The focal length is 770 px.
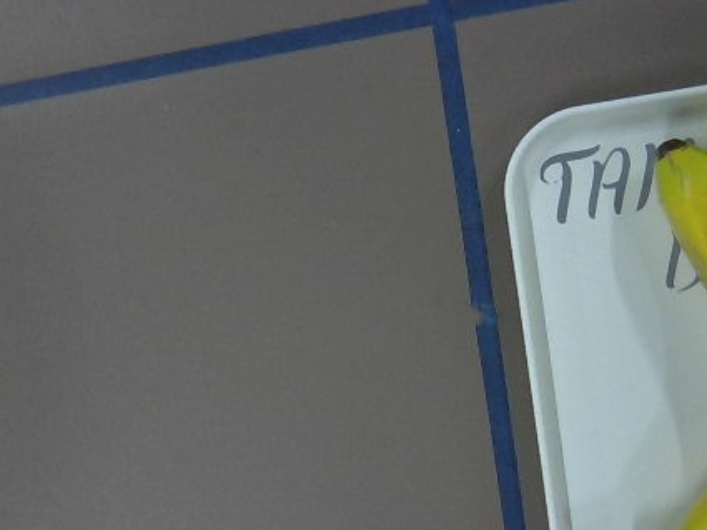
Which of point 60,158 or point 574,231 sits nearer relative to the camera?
point 574,231

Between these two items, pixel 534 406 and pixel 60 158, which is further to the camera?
pixel 60 158

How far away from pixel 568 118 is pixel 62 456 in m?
0.284

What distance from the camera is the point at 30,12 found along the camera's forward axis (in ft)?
1.205

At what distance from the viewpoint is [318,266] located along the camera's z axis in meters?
0.358

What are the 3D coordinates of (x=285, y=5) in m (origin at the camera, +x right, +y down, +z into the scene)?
(-0.030, -0.115, 0.355)

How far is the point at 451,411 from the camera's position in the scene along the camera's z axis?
353 mm

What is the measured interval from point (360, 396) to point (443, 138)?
0.123 m

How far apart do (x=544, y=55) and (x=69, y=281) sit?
24.2 centimetres

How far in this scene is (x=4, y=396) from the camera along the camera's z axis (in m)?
0.377

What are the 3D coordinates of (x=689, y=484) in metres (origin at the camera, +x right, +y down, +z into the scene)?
(0.152, 0.099, 0.343)

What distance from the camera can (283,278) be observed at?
0.360m

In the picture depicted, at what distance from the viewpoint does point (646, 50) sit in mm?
340

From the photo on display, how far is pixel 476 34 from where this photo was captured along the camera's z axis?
0.346 metres

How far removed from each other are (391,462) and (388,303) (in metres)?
0.075

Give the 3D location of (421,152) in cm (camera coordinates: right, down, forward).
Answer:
(3.1, -5.0, 35.0)

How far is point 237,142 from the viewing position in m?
0.359

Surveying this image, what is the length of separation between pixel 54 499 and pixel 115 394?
63 millimetres

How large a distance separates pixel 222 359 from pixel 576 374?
0.164 meters

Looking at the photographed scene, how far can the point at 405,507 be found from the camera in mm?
358
